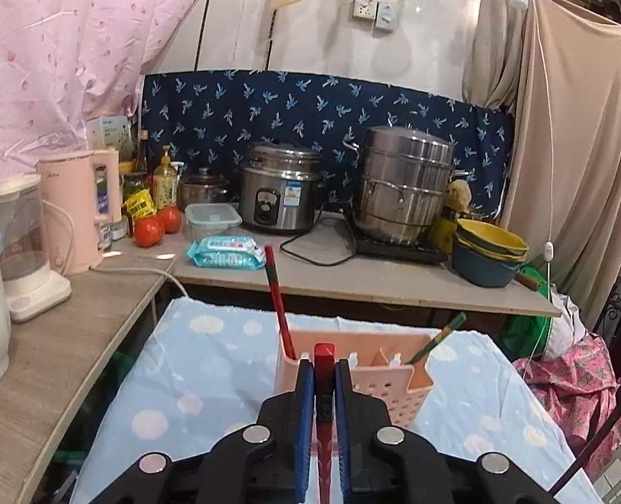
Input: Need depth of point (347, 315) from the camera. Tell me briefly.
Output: Approximately 76.9 cm.
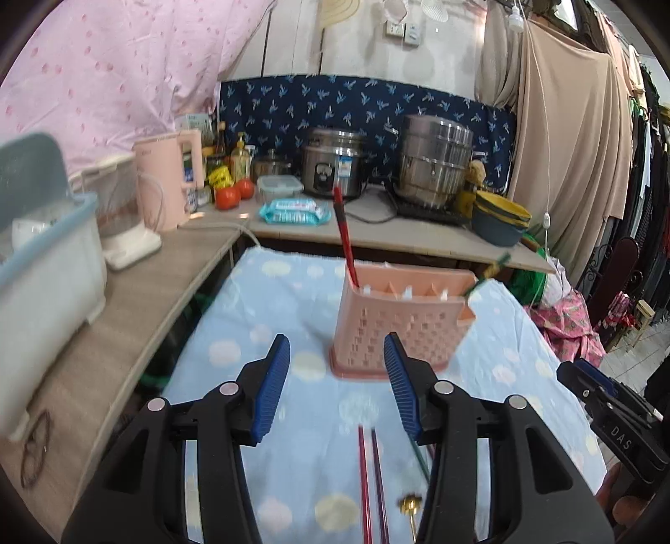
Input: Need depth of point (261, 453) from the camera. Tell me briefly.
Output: Approximately 22.3 cm.
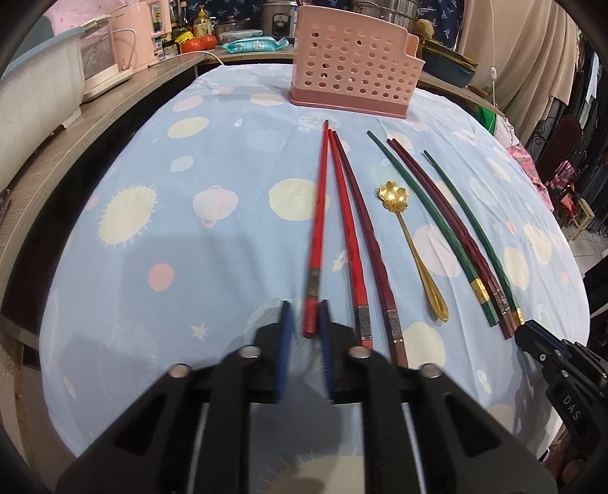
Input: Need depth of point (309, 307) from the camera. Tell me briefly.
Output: Approximately 12.6 cm.
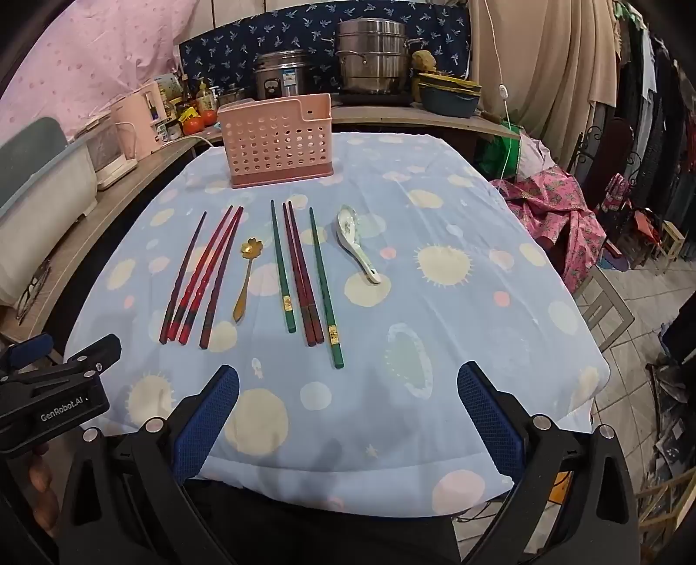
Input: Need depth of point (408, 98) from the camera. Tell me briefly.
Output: Approximately 79.5 cm.
